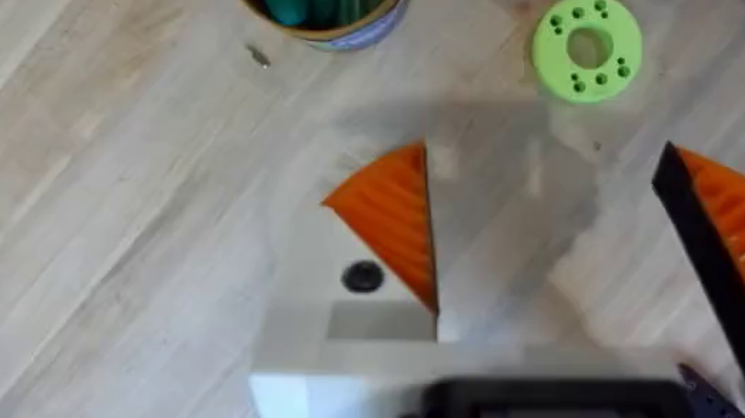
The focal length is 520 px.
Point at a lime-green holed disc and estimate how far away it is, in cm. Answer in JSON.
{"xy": [595, 13], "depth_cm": 41.9}
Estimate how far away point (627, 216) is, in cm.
46.5
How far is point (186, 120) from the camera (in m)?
0.477
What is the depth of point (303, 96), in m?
0.473
